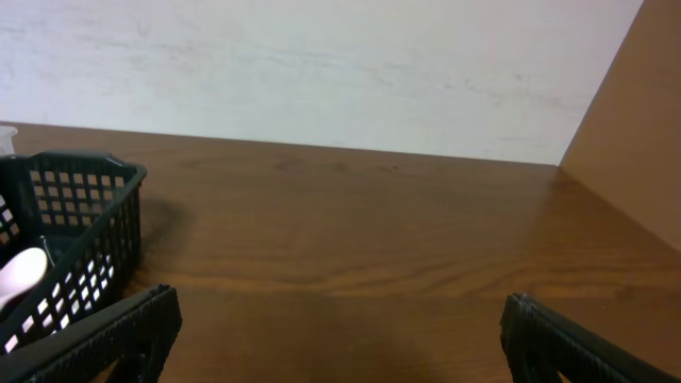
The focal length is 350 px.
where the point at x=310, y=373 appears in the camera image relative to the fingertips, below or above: below
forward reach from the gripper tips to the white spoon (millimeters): 157
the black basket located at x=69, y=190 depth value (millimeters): 345
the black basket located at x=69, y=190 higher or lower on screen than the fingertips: higher
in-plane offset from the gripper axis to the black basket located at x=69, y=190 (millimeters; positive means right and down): [-272, 73]
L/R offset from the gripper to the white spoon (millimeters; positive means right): -263
